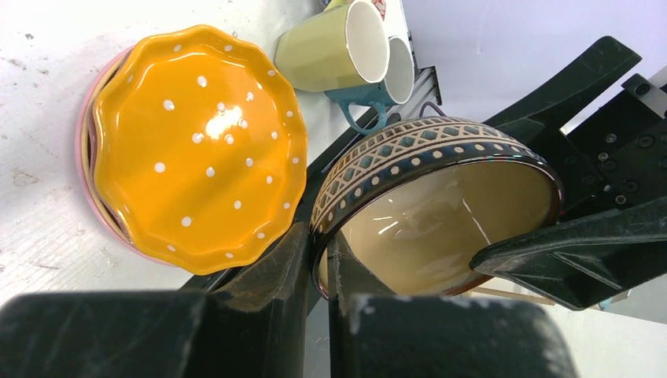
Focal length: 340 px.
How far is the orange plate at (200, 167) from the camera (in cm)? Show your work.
True size ≈ 18.9 cm
Edge pixels: (200, 25), (200, 273)
Size in pixels = 273 − 25 = 248 px
Distance from the camera = focal length × true size / size in pixels = 340 × 18.9 / 248 = 25.9 cm
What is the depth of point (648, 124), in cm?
17.5
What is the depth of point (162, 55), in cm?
24.3
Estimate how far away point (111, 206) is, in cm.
21.5
